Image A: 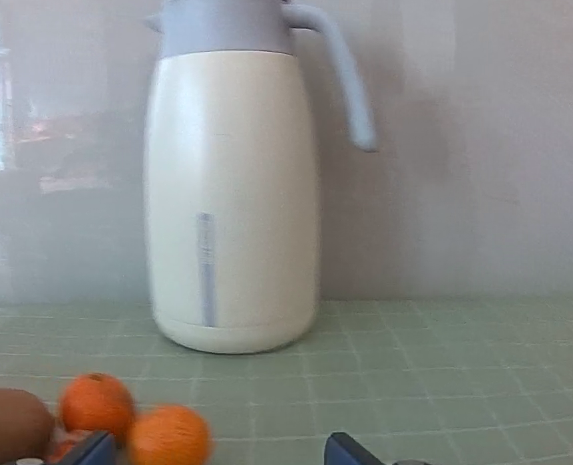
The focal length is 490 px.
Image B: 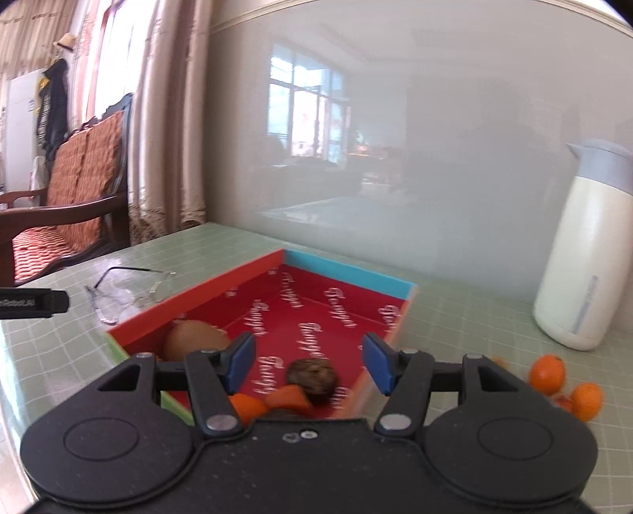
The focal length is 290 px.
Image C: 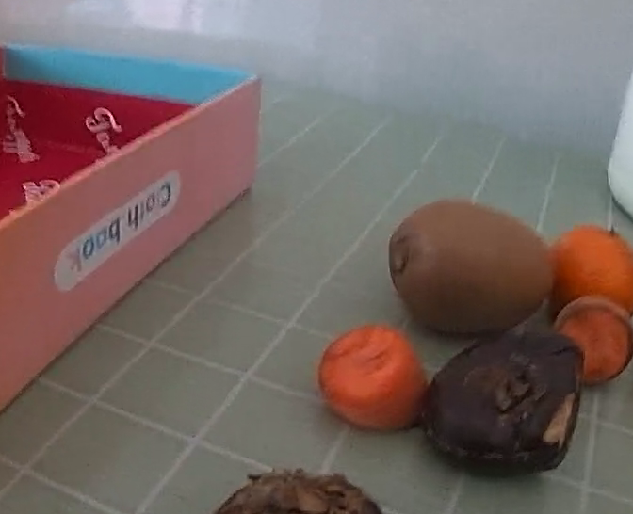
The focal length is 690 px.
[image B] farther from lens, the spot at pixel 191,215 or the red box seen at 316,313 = spot at pixel 191,215
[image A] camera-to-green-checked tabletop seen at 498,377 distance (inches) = 12.5
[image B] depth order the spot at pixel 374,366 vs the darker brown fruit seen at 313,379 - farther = darker brown fruit seen at 313,379
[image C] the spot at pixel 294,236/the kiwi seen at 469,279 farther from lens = spot at pixel 294,236
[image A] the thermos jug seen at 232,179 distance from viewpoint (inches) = 12.8
